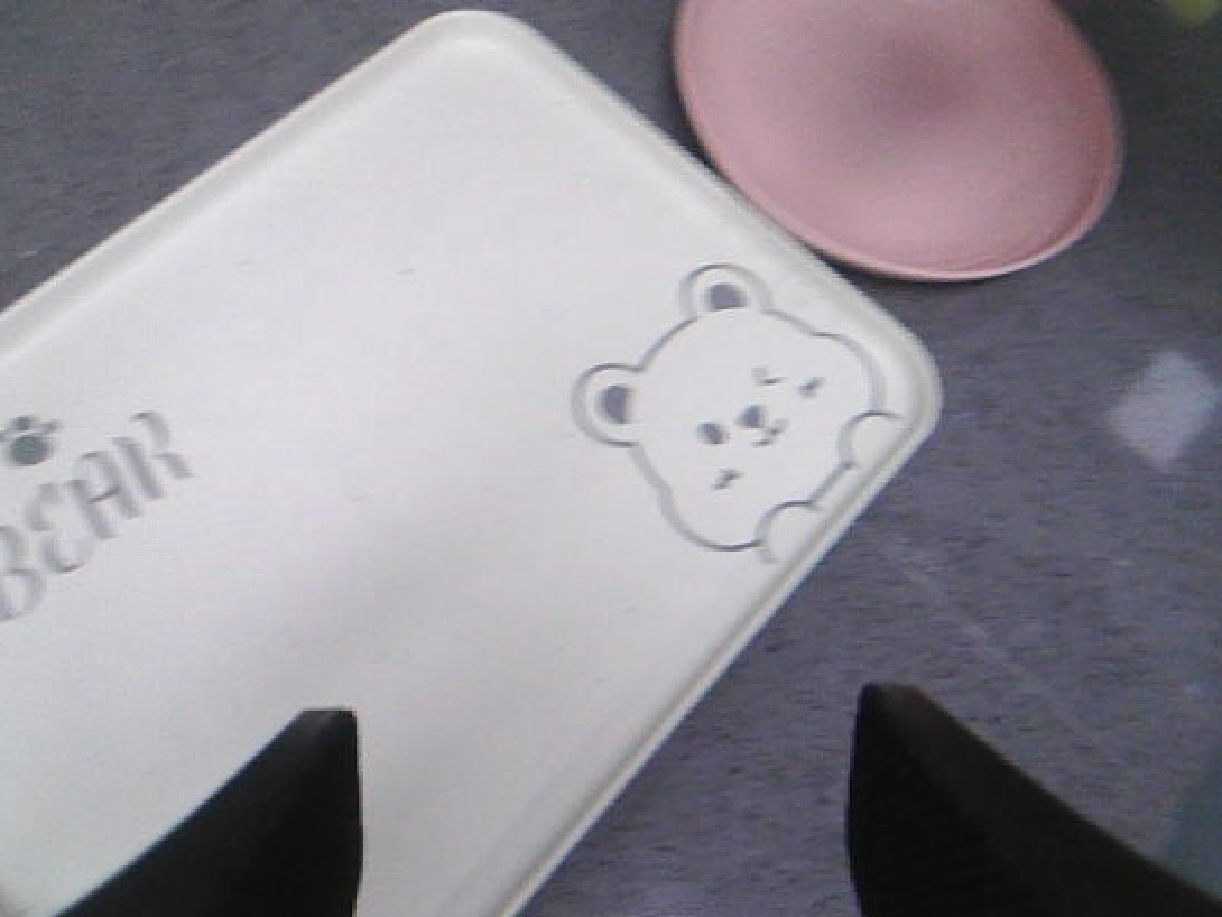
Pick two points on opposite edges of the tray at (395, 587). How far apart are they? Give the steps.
Actual size ≈ 27.1 cm
Edges: (46, 286), (621, 782)
Size in pixels = √((621 − 46)² + (782 − 286)²) = 759 px
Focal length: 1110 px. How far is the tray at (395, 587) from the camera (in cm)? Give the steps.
Depth = focal length × actual size ÷ size in pixels = 1110 × 27.1 ÷ 759 = 39.6 cm
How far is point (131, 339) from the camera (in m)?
0.407
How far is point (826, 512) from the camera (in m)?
0.423
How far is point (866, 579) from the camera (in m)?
0.420
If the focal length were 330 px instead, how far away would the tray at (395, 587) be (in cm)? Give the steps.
Depth = focal length × actual size ÷ size in pixels = 330 × 27.1 ÷ 759 = 11.8 cm
